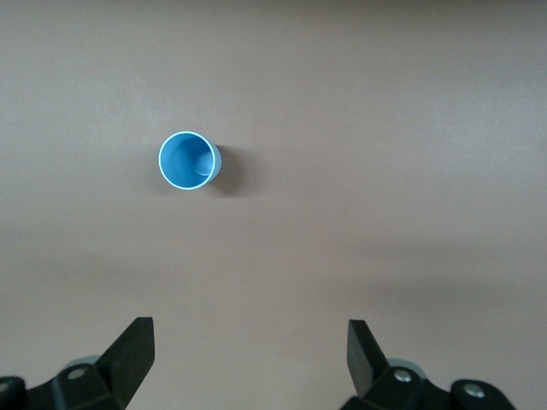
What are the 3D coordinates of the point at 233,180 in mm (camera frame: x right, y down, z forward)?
(-70, -43, 554)

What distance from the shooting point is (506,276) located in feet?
1.824

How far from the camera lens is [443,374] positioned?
581 mm

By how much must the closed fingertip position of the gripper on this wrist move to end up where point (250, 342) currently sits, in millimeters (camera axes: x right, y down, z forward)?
(-33, 182, 424)

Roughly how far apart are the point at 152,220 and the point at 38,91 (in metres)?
0.285

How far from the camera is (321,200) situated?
55.2 centimetres

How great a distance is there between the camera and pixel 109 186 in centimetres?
56.2

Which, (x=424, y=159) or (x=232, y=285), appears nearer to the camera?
(x=424, y=159)

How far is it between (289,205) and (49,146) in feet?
1.373

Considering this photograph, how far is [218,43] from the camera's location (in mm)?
527

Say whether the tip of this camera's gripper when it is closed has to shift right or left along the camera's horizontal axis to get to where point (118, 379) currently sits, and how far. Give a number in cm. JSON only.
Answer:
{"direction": "left", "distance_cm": 4.5}

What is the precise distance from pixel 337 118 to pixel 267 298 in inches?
12.87

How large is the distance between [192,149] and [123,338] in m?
0.441

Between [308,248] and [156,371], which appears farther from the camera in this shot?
[156,371]

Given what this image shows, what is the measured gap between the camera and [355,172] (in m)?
0.544

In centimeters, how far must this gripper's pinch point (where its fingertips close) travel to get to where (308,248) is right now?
40.5

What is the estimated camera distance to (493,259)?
1.814ft

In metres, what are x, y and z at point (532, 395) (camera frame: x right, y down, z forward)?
(0.452, 0.334, 0.579)

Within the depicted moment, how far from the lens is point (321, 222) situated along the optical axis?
557 mm

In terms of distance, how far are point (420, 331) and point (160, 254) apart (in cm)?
47.3

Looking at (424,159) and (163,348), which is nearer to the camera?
(424,159)

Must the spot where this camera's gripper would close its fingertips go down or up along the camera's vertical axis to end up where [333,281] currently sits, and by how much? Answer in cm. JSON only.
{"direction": "down", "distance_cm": 6.9}

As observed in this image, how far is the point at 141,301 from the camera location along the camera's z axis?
1.922 feet

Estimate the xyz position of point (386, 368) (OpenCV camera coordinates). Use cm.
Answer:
(3.8, 5.5, 11.2)

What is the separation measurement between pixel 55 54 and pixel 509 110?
74.1 cm
